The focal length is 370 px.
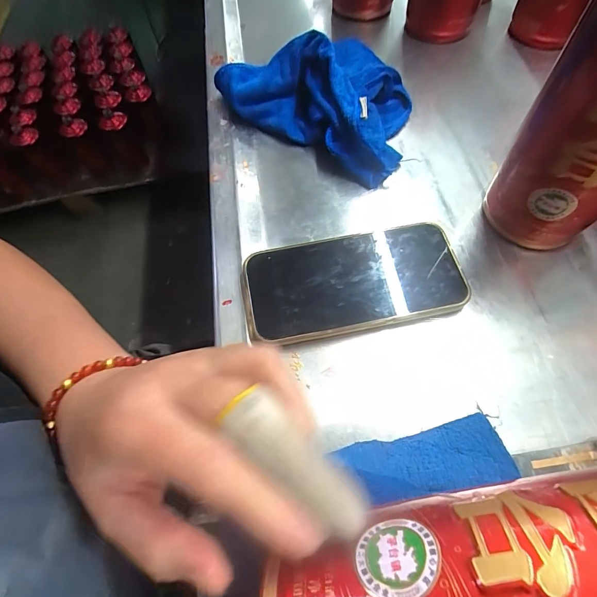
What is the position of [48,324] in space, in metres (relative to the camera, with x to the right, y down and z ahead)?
(-0.162, 0.017, 0.238)

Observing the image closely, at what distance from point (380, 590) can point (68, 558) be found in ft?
0.427

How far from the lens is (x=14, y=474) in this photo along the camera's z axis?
15.8 cm

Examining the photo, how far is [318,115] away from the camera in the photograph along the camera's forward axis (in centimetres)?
32.8

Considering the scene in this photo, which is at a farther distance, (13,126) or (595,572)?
(13,126)

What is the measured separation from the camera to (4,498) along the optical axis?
0.494 ft

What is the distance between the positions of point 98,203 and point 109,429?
122.2 centimetres

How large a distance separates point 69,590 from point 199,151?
1.156m

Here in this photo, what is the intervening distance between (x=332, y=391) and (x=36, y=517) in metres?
0.169

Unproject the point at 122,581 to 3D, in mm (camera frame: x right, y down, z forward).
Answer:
(-83, 134, 173)

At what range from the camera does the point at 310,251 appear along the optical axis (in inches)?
11.38

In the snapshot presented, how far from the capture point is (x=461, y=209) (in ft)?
1.016

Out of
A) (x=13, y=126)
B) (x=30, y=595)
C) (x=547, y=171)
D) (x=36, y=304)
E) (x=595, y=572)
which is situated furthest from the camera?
(x=13, y=126)

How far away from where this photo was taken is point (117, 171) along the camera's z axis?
1147 millimetres

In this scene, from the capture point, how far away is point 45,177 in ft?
3.668

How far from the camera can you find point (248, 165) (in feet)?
1.131

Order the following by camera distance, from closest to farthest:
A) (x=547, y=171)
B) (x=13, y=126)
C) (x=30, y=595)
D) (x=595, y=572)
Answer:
1. (x=595, y=572)
2. (x=30, y=595)
3. (x=547, y=171)
4. (x=13, y=126)

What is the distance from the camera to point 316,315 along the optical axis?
260 millimetres

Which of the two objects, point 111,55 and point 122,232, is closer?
point 111,55

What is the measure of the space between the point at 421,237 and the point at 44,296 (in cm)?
28.1

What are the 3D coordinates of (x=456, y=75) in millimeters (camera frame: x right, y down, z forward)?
(169, -238, 391)

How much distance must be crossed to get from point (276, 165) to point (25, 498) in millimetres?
301

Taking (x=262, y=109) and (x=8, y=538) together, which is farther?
(x=262, y=109)
